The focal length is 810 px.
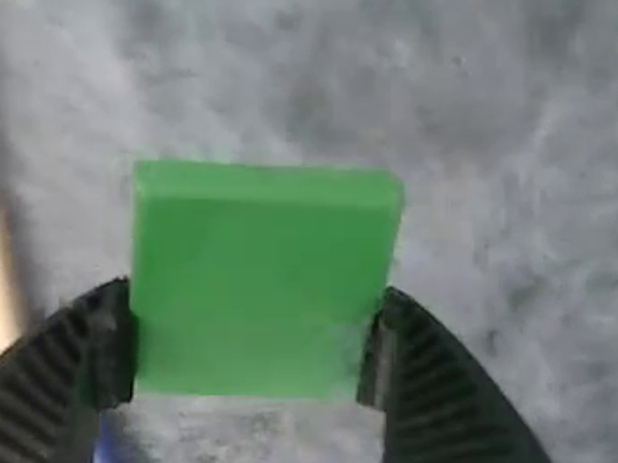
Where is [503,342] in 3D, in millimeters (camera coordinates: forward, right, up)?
(189, 43, -24)

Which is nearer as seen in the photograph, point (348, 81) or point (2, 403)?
point (2, 403)

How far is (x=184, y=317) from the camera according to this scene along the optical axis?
118 mm

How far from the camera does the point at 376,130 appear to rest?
170mm

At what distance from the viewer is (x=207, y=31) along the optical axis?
0.159m

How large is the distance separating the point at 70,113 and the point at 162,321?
0.064 meters

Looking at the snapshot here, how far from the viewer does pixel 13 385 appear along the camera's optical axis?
97 mm

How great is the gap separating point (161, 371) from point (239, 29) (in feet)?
0.239

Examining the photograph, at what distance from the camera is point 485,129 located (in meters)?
0.173

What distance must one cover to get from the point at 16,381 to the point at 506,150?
11.5cm

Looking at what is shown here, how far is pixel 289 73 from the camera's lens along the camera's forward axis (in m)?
0.164

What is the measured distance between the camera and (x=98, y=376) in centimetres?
10.7

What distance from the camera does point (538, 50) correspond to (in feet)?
0.557

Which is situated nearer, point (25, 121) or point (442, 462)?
point (442, 462)

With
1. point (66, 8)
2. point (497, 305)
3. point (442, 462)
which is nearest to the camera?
point (442, 462)

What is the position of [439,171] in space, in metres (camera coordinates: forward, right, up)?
(0.175, 0.027, 0.013)

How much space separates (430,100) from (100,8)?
0.229ft

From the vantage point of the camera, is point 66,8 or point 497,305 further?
point 497,305

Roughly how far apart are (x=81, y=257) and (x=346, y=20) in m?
0.076

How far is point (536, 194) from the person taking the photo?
0.179 meters

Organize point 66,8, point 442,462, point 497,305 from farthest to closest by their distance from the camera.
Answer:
point 497,305, point 66,8, point 442,462

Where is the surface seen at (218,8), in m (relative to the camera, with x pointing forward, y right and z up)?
(0.158, -0.018, 0.045)
